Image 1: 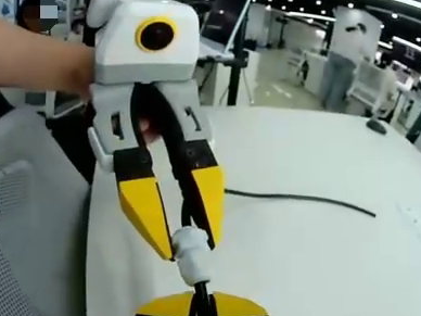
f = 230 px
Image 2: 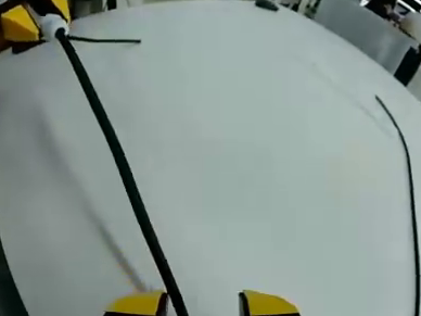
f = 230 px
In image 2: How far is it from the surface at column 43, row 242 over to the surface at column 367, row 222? 12.8 inches
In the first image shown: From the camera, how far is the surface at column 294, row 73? 172.2 inches
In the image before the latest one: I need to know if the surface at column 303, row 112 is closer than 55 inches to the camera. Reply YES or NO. YES
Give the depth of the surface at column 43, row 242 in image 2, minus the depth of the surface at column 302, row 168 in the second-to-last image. -11.4 inches
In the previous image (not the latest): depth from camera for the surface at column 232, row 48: 26.9 inches
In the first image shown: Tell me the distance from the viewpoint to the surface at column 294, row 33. 189.4 inches
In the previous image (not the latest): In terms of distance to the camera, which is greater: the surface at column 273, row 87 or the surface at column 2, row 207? the surface at column 273, row 87
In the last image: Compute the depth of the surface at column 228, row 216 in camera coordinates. 7.5 inches
